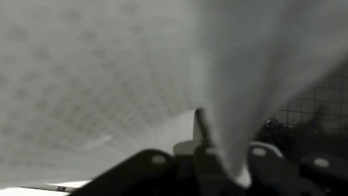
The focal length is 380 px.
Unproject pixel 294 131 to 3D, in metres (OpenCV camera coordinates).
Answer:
(0.488, 0.138, 1.597)

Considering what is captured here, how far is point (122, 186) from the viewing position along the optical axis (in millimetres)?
105

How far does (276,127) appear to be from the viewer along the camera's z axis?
155.5 centimetres

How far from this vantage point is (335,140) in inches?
62.96

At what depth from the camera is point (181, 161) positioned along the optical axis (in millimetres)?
130

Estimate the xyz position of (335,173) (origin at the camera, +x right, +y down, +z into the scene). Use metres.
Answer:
(0.048, 0.023, 0.119)

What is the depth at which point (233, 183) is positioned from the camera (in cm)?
10.4

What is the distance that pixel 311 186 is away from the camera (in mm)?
104

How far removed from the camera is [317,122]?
63.12 inches

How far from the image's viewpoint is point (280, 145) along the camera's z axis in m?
1.56

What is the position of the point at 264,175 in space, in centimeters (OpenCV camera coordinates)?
(2.6, 2.3, 11.4)

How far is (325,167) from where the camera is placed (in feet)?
0.40
